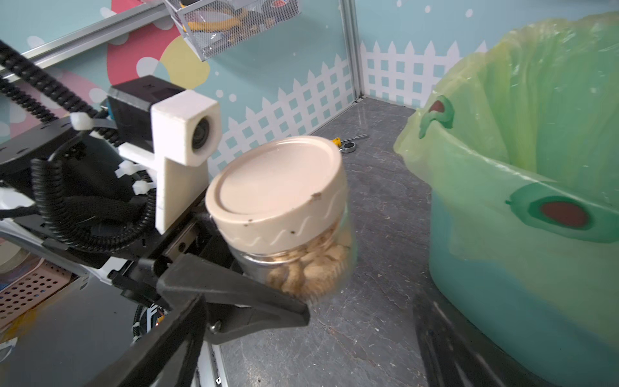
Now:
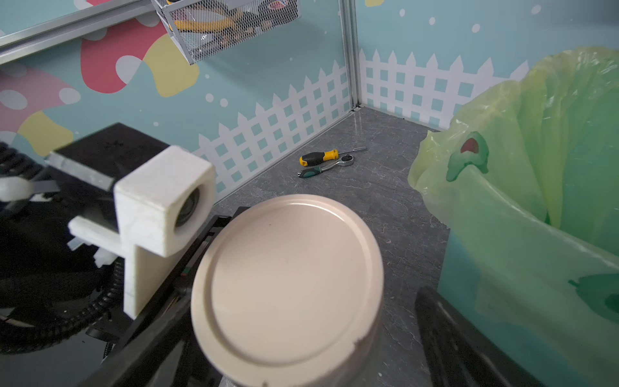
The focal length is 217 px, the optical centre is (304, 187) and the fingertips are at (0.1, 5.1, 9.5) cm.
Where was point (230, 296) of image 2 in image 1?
[233, 194]
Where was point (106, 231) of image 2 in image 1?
[144, 152]
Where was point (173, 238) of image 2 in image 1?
[191, 153]
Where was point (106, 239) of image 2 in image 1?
[143, 158]
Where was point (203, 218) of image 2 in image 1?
[212, 150]
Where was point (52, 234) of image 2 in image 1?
[102, 176]
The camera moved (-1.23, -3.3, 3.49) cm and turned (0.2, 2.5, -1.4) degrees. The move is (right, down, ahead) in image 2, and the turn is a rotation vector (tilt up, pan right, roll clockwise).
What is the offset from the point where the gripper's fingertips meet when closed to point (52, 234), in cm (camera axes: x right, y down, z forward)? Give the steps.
Match in image 1: (102, 176)
Lens distortion: small
With the camera's turn undone = (102, 176) rotated by (-0.2, -2.5, 1.4) degrees = (84, 171)
Parallax in y = 171 - 234 = -63 px
Pixels from centre = 171 - 187 = -16 px
Depth = (focal length * move down - pixels from centre * move ahead) / parallax = (217 * (-3.3) - (-16) * 3.49) / (-63) = (-716.1 - (-55.84)) / (-63) = -660.26 / (-63) = 10.5 cm
Right of the camera = (x - centre x) * depth / focal length = (52 - 304) * 10.5 / 217 = -12.2 cm
Down from the camera = (y - centre y) * depth / focal length = (234 - 187) * 10.5 / 217 = 2.3 cm
From the fingertips = (right, down, depth) - fingertips = (-12.2, 2.3, 10.5) - (0.1, 5.1, 9.5) = (-12.3, -2.8, 1.0) cm
Is that point where the fingertips would close? no
